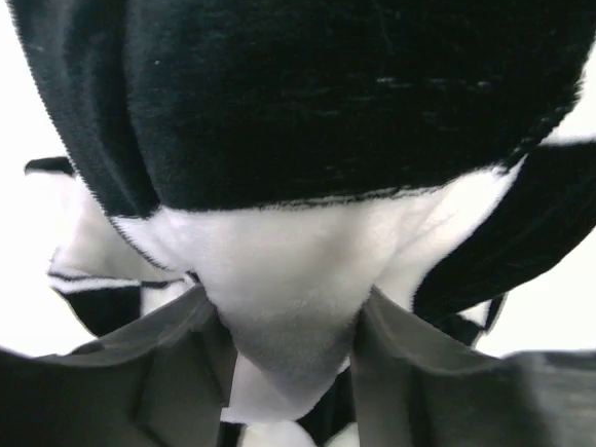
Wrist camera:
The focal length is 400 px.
### In this image, is the point at (245, 313) over 0.06 m away from the camera?
(1) No
(2) Yes
(2)

### Give the 3D distance separating the point at (394, 349) and the point at (256, 328).
(1) 0.053 m
(2) 0.087 m
(1)

### How far is the point at (594, 261) from the point at (41, 372)?
(1) 0.301 m
(2) 0.435 m
(3) 0.208 m
(4) 0.628 m
(2)

### Work out whether the point at (394, 349) or the point at (377, 313) is the more distant one.
(1) the point at (377, 313)
(2) the point at (394, 349)
(1)

